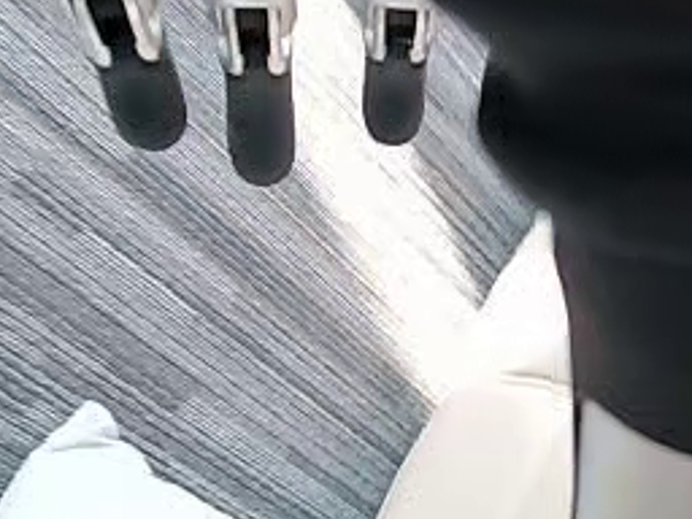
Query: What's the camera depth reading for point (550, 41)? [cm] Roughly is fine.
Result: 6 centimeters
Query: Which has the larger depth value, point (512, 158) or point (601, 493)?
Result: Point (601, 493)
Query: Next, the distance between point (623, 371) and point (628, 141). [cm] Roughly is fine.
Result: 2 centimeters
